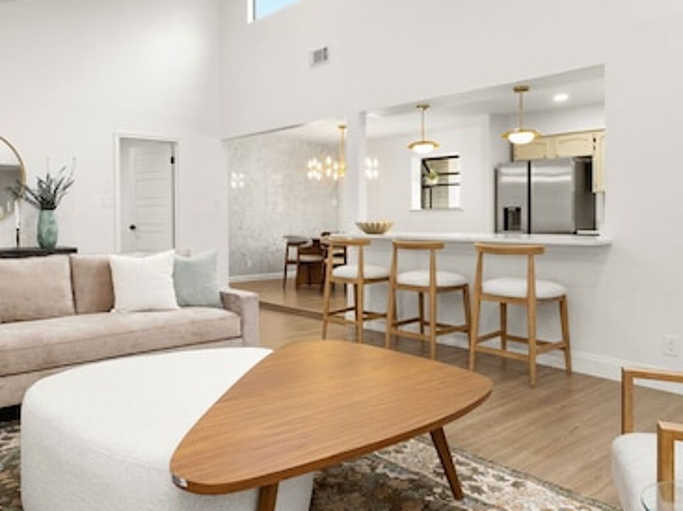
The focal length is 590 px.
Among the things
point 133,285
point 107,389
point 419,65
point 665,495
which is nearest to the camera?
point 665,495

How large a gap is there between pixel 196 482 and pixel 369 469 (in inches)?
50.4

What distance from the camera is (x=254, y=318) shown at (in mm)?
3878

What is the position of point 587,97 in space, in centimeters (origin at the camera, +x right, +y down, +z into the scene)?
(258, -171, 670)

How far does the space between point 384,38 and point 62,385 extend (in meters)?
4.20

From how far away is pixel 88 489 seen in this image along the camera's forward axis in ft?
5.18

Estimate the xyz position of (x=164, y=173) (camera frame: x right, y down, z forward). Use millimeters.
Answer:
(-2108, -971, 6736)

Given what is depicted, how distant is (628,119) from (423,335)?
1921 millimetres

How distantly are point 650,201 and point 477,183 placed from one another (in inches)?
170

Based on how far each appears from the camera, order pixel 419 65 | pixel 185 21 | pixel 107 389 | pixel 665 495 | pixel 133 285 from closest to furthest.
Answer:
pixel 665 495 < pixel 107 389 < pixel 133 285 < pixel 419 65 < pixel 185 21

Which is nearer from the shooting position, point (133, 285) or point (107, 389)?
point (107, 389)

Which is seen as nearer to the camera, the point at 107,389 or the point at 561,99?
the point at 107,389

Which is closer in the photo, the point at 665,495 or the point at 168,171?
the point at 665,495

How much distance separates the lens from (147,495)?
1.48 meters

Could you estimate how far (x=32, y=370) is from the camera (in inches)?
113

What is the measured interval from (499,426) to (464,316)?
1849 mm

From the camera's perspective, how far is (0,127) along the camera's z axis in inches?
208

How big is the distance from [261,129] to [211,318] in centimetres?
340

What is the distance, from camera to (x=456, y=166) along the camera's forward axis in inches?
338

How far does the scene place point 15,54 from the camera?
5352mm

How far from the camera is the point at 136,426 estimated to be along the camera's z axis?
5.49 ft

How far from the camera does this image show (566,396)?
12.0ft

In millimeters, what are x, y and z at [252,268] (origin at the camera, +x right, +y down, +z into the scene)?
(-1465, 203, 9398)
